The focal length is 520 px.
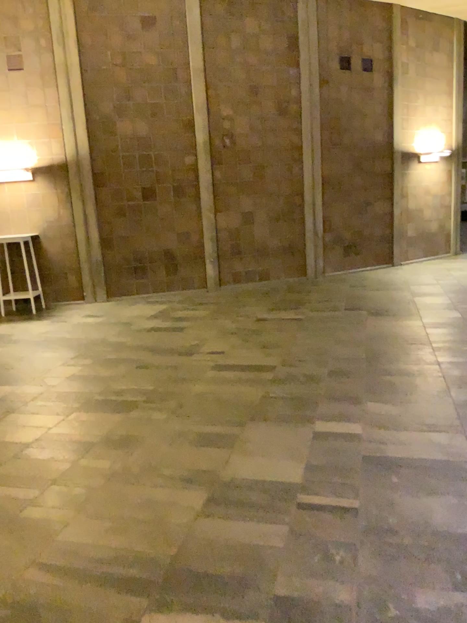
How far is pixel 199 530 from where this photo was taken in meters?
2.38

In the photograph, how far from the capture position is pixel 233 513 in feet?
8.18

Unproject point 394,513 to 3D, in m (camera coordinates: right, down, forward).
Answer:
(0.75, 0.97, 2.42)

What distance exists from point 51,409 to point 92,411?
362mm

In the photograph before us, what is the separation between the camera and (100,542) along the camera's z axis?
2328 mm

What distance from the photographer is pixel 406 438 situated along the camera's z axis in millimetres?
3146

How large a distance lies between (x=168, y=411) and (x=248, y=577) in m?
1.86

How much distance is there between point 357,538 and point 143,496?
1093 millimetres

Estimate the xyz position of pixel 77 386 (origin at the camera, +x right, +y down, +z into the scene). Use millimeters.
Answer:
(-1336, 711, 4473)

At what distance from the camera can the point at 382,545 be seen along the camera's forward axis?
2.20 m

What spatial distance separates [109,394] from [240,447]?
5.01 feet

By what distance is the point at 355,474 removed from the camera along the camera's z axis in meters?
2.77

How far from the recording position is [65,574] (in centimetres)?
214

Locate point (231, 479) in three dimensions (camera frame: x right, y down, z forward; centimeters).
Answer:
(-1, 94, 280)

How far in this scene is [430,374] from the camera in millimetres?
4188

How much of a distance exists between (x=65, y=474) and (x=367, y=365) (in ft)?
8.81

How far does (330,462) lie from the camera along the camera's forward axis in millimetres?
2916
